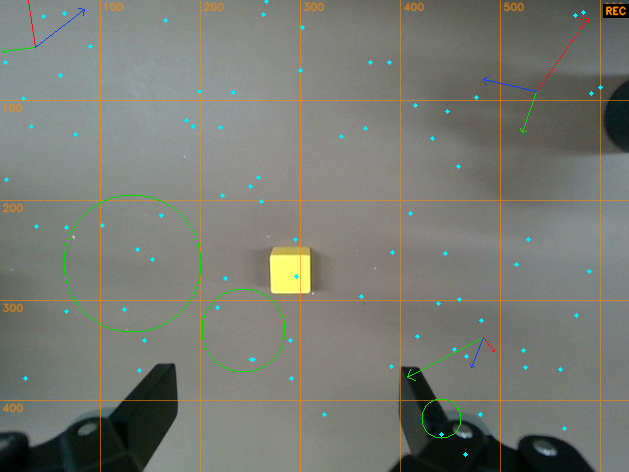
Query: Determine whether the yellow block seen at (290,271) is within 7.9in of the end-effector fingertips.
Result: no
